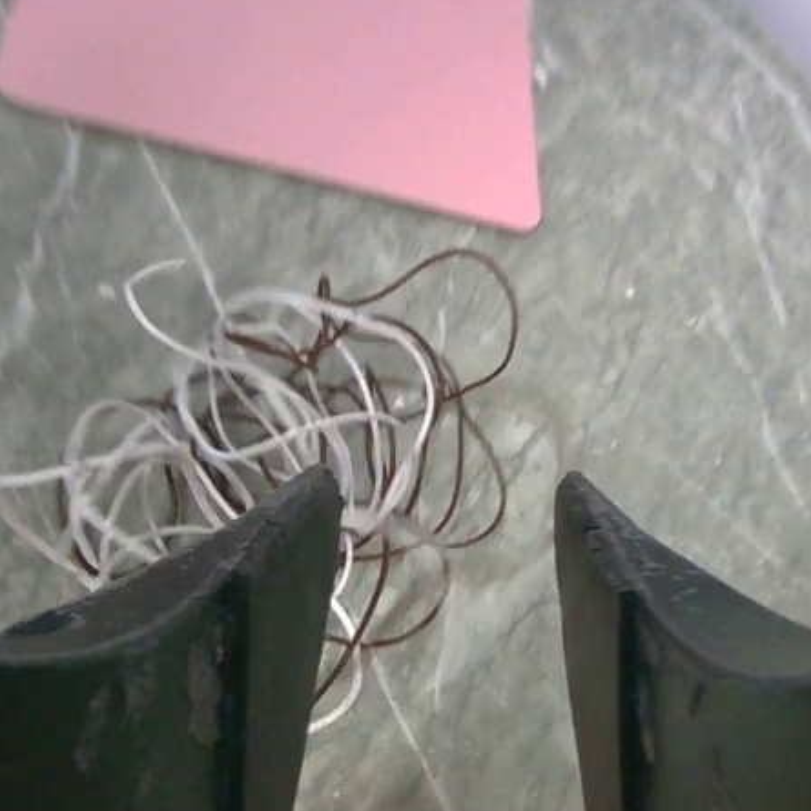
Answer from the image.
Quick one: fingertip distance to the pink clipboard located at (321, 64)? approximately 25.3 centimetres
